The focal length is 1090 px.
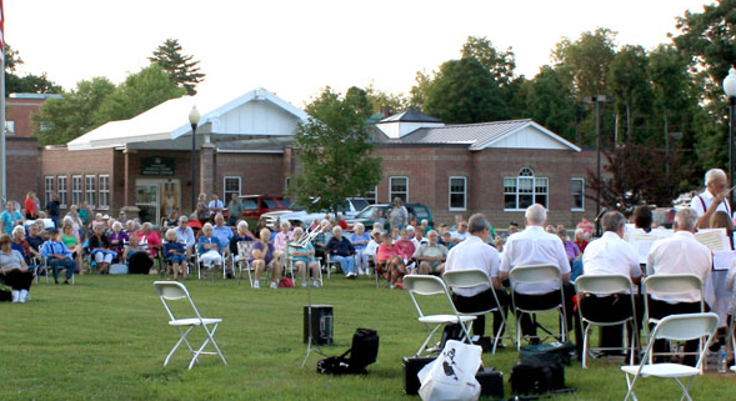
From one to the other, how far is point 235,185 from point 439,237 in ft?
92.6

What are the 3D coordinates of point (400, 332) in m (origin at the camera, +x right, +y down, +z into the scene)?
(0.38, 1.59, 13.26)

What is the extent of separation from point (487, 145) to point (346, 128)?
1917cm

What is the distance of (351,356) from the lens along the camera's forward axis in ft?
32.0

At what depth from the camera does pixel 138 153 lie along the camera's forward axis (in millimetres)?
48112

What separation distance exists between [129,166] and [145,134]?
13.3ft

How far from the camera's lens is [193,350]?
10.6 m

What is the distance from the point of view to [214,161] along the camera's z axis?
47.9 metres

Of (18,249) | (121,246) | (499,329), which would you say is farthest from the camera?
(121,246)

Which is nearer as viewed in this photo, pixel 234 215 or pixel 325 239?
pixel 325 239

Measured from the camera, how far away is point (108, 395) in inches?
334

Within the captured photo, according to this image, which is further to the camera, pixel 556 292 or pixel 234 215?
pixel 234 215

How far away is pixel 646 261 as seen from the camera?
10.5 metres

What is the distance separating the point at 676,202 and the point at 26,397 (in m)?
33.5

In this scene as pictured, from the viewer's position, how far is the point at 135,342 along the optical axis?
38.3 feet

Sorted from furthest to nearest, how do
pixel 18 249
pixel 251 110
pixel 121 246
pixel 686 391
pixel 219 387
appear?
1. pixel 251 110
2. pixel 121 246
3. pixel 18 249
4. pixel 219 387
5. pixel 686 391

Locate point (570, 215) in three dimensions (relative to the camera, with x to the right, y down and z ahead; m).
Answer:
(9.55, 0.69, 52.42)

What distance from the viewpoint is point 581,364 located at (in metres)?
10.2

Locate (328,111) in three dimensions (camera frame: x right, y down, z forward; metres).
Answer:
(-1.16, -2.57, 31.39)

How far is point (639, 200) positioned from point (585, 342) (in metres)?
27.2

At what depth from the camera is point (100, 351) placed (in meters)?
11.0

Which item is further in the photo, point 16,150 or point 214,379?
point 16,150

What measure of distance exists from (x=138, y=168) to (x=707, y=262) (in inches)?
1603
